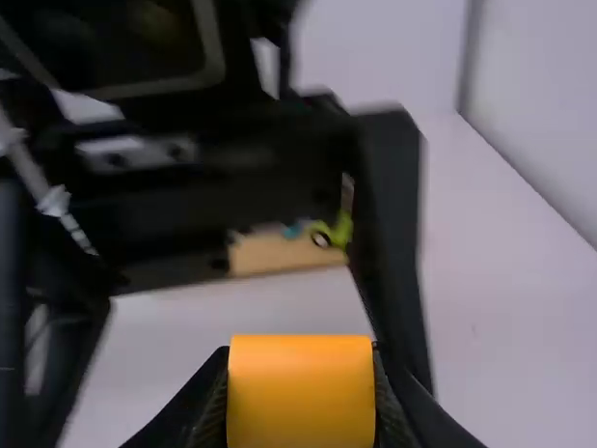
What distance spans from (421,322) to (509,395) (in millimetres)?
310

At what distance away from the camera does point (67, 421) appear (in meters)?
0.105

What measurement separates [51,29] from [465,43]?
0.789 metres

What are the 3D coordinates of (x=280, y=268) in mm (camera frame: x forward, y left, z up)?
(491, 24, -58)

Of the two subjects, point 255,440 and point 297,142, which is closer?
point 255,440

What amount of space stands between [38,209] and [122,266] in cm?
3.8

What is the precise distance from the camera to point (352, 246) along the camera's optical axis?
139 mm

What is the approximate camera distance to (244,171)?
0.405 ft

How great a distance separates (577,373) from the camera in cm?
33.9

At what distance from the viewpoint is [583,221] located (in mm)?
496

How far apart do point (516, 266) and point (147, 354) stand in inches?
17.23

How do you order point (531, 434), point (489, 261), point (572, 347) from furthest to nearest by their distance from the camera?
point (489, 261), point (572, 347), point (531, 434)

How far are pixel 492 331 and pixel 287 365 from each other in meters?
0.371

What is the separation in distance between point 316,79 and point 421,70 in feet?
0.675

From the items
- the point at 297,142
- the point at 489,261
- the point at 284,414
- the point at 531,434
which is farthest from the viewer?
the point at 489,261

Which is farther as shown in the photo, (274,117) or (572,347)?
(572,347)

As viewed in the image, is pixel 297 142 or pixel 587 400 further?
pixel 587 400

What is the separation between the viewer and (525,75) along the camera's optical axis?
0.581 m

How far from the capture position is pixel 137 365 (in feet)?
1.328

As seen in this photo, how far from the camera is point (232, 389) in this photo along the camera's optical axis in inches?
3.13

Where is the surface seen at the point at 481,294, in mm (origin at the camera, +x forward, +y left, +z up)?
(422, -205, -78)

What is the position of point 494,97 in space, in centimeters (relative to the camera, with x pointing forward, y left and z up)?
(68.0, -35.3, 22.9)

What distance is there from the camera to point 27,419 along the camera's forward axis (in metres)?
0.089
